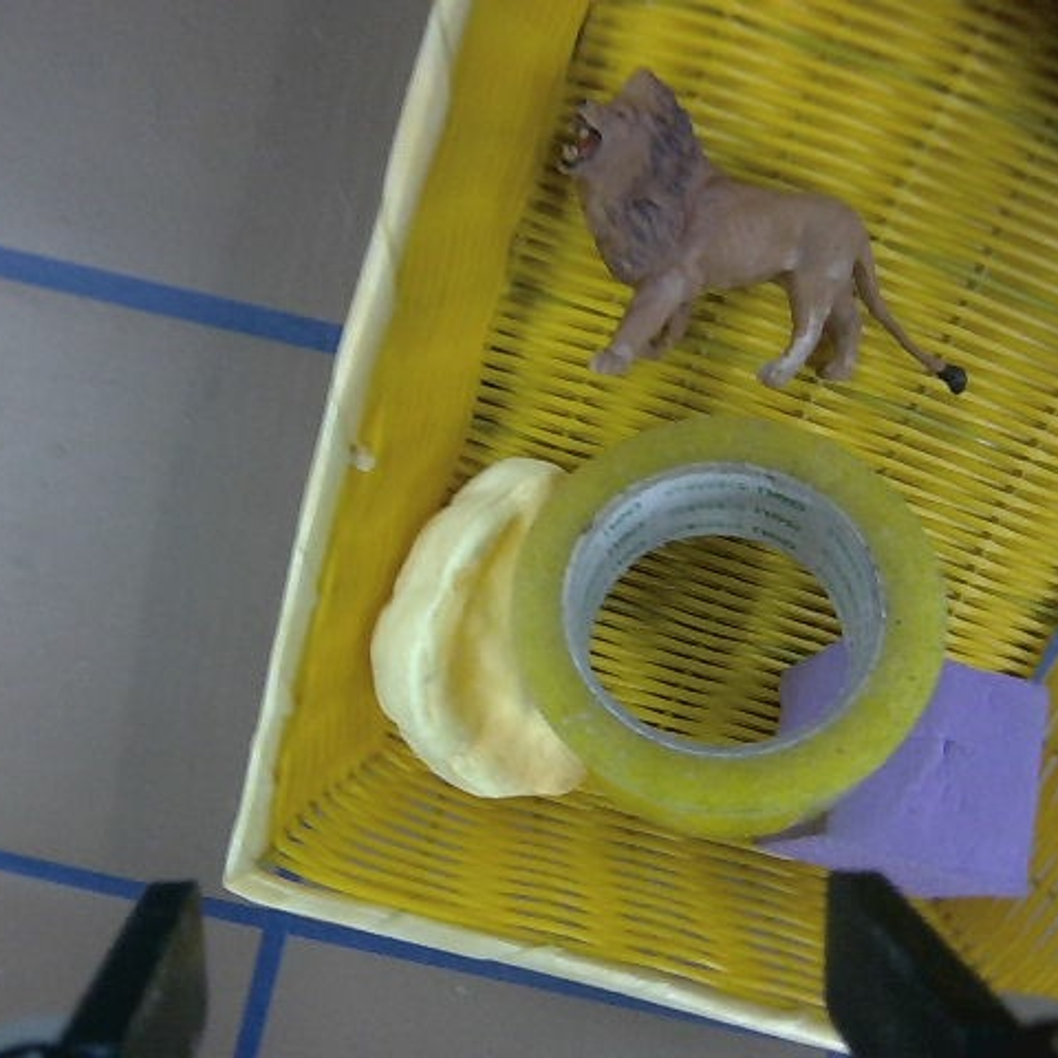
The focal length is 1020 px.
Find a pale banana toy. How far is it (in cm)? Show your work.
Location: (450, 688)
Edges: (460, 491), (483, 797)
Span in pixels = sqrt((483 - 460)^2 + (797 - 491)^2) = 307 px
True span ≈ 9.7 cm
Depth = focal length * true span / span in pixels = 1020 * 9.7 / 307 = 32.2 cm
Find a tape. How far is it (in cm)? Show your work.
Location: (768, 483)
Edges: (566, 741), (892, 492)
Span in pixels = sqrt((892 - 566)^2 + (741 - 492)^2) = 410 px
True span ≈ 10.6 cm
Depth = focal length * true span / span in pixels = 1020 * 10.6 / 410 = 26.4 cm
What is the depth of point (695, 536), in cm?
33.4
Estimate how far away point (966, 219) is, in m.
0.300
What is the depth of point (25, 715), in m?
0.382
